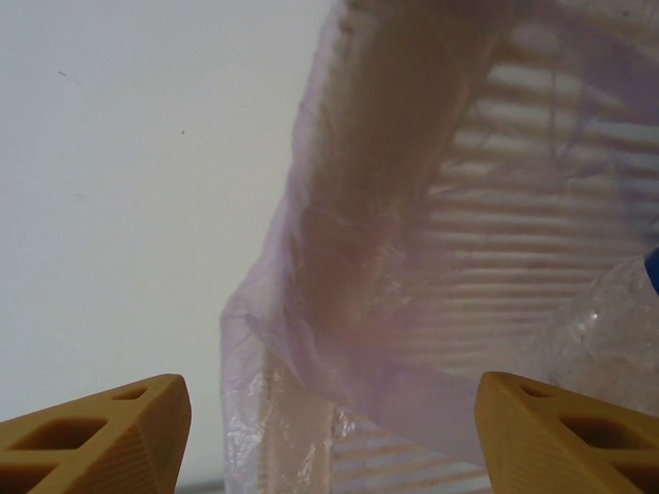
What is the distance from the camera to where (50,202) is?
0.755 ft

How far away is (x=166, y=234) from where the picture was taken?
26.2 centimetres

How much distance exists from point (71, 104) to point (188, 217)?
88 millimetres

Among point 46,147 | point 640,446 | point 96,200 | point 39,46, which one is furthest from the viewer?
point 96,200

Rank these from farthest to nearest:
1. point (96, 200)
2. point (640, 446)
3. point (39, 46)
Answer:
point (96, 200) > point (39, 46) > point (640, 446)

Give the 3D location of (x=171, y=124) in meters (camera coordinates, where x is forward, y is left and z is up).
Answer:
(0.209, 0.082, 0.063)

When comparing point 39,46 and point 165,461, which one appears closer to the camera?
point 165,461

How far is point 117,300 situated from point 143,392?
0.251 metres

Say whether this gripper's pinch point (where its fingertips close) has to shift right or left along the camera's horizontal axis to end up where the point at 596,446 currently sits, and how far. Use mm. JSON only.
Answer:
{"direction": "right", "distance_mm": 47}

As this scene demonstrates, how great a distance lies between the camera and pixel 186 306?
0.321 metres

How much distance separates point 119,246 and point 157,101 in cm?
10.9

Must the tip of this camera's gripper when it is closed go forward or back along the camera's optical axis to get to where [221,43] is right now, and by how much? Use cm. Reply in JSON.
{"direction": "forward", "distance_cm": 9.2}

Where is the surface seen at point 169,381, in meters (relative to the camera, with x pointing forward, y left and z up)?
(0.085, 0.034, -0.028)

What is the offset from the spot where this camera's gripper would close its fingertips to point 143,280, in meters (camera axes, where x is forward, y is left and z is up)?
(0.196, 0.135, 0.010)

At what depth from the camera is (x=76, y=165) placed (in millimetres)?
216

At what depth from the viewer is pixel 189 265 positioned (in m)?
0.287

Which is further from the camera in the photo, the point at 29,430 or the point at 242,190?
the point at 242,190

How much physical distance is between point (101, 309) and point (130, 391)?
26.2 centimetres

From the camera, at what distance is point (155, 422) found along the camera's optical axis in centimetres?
7.8

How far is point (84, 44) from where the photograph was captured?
0.575 ft

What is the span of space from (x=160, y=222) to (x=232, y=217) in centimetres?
4.5

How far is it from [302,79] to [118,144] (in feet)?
0.335

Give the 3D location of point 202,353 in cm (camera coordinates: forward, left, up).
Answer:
(37.7, 12.0, -10.0)

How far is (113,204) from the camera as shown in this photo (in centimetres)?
23.8

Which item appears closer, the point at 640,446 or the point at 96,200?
the point at 640,446

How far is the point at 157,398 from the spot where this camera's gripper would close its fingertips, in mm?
38

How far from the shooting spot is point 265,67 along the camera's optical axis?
19.8cm
